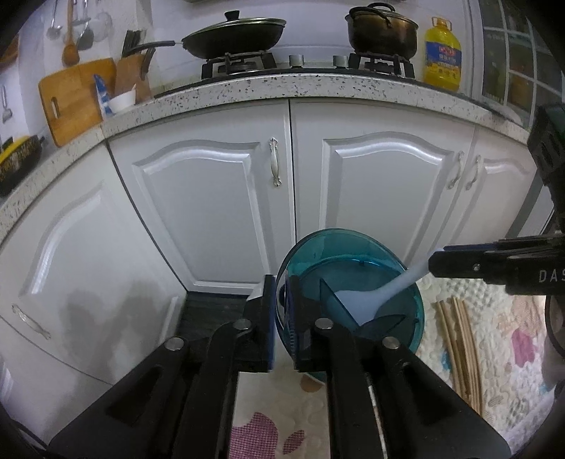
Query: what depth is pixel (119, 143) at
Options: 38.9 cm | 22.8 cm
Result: 38.9 cm
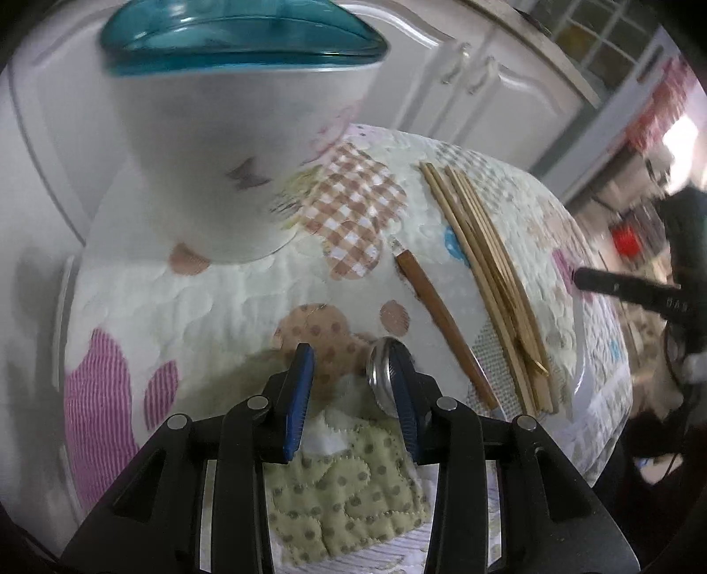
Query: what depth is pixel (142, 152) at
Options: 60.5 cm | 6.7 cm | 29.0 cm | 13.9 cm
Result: 6.7 cm
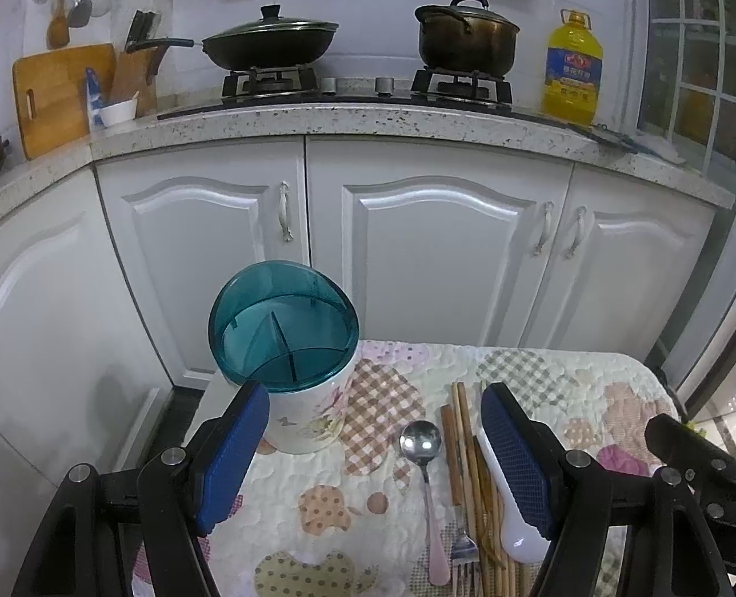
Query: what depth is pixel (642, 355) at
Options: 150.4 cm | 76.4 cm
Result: 76.4 cm
